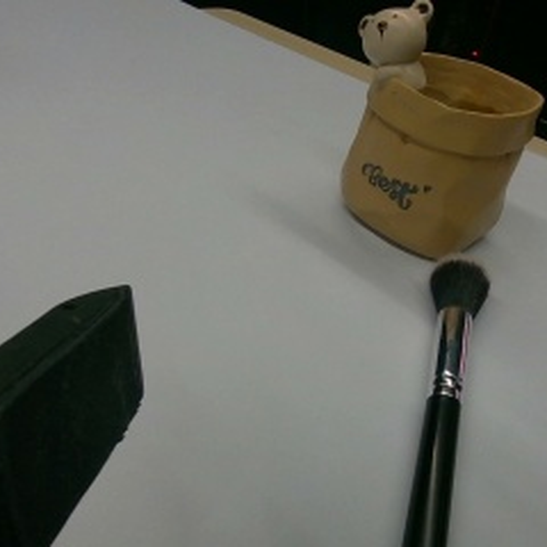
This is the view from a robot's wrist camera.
1. In this picture, how far from the camera is the pot? [cm] Just the number.
21.0
2. Width of the pot please. [cm] Just the number.
7.4
3. So how far away from us is the brush in this picture? [cm] Just the number.
17.0
